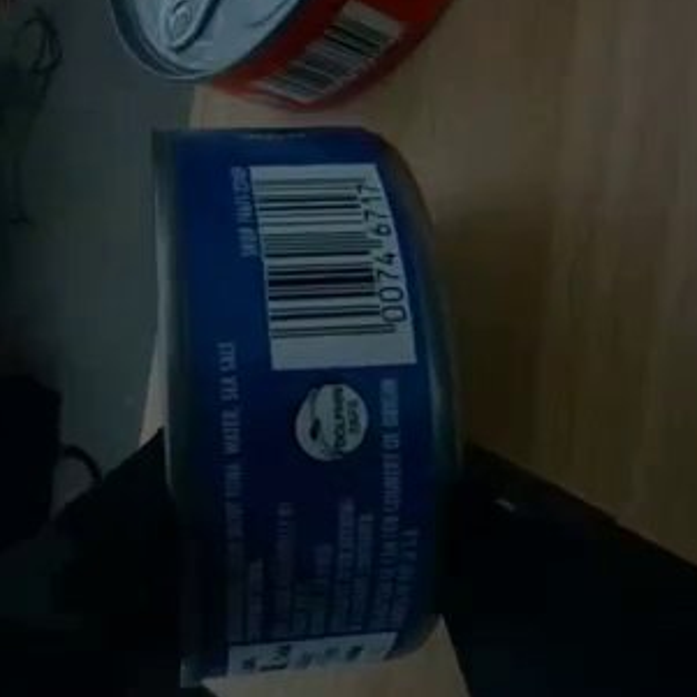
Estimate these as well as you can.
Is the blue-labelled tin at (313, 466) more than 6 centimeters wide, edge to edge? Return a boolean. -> false
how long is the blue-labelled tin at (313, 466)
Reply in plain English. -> Physically, the blue-labelled tin at (313, 466) is about 6.8 centimeters in length.
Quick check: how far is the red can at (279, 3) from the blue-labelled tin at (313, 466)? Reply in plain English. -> The segment joining the red can at (279, 3) and the blue-labelled tin at (313, 466) has a length of 9.1 centimeters.
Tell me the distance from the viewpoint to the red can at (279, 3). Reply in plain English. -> The red can at (279, 3) has a depth from the camera of 13.5 centimeters.
